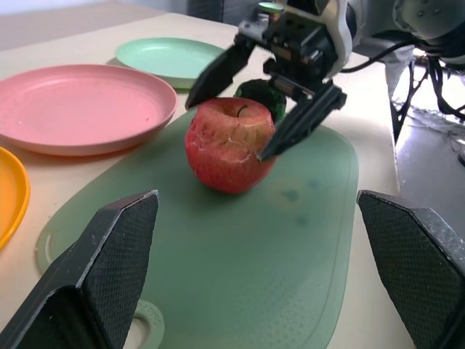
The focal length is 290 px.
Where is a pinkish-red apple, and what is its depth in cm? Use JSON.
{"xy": [229, 145], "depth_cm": 20.5}
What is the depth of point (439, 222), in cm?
6.9
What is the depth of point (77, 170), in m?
0.254
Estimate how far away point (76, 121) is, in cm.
30.1
